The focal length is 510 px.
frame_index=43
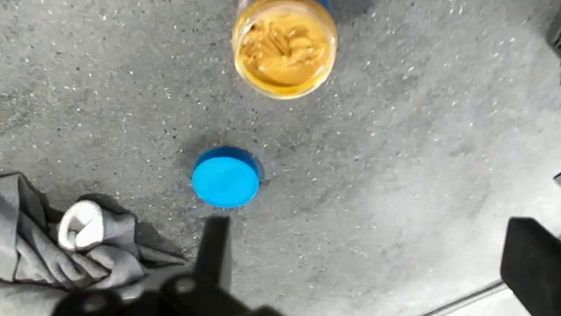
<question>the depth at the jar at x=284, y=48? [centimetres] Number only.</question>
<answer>35.6</answer>
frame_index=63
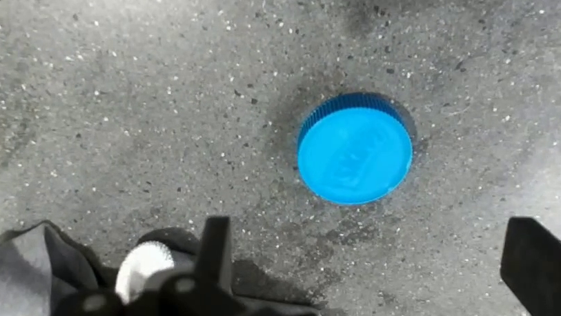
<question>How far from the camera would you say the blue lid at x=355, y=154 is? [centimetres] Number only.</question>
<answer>31.6</answer>
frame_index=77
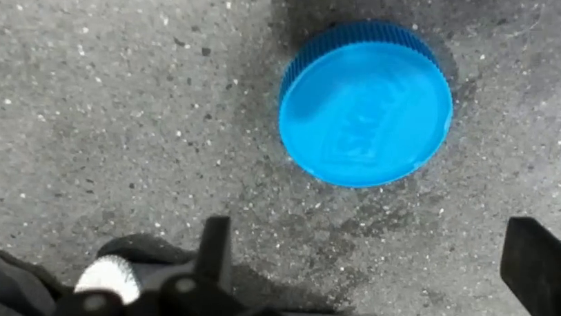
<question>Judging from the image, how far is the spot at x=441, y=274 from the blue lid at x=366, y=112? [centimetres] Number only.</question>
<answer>13.5</answer>
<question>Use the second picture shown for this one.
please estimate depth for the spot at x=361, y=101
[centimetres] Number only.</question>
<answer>30.6</answer>
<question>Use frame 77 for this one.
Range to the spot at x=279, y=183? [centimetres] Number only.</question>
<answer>25.4</answer>
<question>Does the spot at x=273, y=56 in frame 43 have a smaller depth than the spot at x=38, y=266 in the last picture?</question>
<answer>Nope.</answer>
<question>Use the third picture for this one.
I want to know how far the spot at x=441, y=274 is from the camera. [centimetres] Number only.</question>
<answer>29.5</answer>
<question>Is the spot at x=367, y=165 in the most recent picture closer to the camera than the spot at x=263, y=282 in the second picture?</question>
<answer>Yep.</answer>
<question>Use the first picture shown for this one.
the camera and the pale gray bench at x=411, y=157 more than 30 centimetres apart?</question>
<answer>Yep.</answer>
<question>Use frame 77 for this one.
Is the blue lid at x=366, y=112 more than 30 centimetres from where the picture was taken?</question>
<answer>Nope.</answer>
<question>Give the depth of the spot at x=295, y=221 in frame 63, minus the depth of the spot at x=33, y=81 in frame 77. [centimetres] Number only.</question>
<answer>14.2</answer>
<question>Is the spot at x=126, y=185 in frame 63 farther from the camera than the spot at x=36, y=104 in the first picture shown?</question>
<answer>Nope.</answer>
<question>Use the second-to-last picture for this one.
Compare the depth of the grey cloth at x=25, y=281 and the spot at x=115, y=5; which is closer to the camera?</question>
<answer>spot at x=115, y=5</answer>
